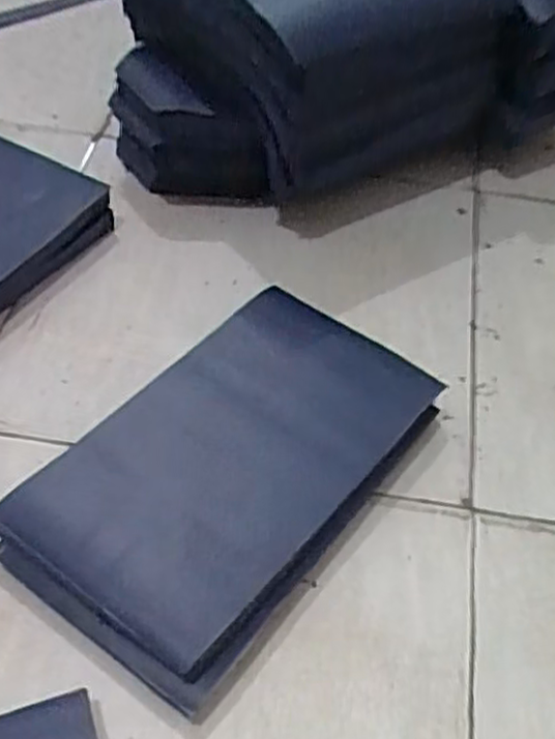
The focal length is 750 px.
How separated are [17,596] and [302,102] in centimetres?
44.5

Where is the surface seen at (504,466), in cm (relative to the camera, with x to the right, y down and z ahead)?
(17.6, 7.6, 57.3)

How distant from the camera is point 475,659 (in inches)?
18.55

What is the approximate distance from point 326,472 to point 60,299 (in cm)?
30.1

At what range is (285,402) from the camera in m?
0.559

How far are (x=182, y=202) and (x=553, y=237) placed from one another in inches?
14.65

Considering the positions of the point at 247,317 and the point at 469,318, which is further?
the point at 469,318

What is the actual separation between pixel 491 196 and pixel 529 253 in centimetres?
7.8

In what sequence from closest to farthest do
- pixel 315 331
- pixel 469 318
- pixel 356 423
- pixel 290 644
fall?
1. pixel 290 644
2. pixel 356 423
3. pixel 315 331
4. pixel 469 318

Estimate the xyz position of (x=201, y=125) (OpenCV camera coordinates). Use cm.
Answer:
(-6.6, -21.0, 70.1)

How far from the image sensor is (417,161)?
2.484 feet

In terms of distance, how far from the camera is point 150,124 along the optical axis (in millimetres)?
728

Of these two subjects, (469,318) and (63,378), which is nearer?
(63,378)

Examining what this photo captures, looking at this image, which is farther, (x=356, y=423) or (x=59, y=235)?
(x=59, y=235)

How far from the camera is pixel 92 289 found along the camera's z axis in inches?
26.93

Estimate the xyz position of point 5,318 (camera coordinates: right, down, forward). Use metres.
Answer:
(-0.232, -0.041, 0.659)

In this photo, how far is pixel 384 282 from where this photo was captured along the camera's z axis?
0.703 metres

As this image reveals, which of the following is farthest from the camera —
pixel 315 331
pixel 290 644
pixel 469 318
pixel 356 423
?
pixel 469 318

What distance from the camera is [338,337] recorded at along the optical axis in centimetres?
60.6

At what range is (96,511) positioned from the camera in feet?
1.617

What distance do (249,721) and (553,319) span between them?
45.0 centimetres

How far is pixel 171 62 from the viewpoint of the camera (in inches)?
27.15
